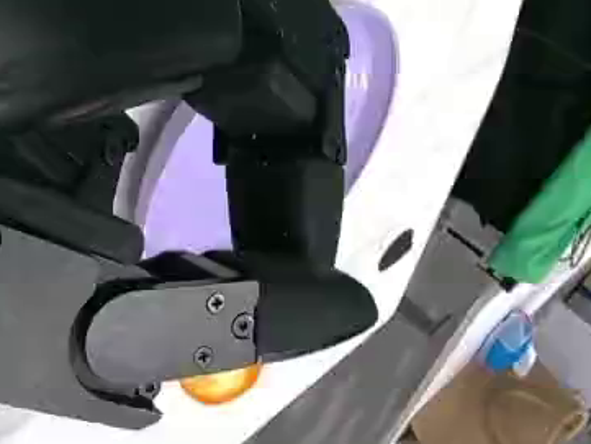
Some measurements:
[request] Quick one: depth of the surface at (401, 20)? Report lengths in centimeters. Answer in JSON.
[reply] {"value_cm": 42.8}
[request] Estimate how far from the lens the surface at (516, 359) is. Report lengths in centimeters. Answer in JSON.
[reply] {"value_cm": 132.8}
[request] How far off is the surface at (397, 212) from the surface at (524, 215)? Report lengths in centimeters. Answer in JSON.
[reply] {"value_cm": 31.7}
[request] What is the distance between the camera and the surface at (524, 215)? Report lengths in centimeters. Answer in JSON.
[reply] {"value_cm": 89.6}
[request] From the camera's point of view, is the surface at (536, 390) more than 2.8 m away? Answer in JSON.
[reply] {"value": false}
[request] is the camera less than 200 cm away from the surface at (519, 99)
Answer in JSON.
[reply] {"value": true}
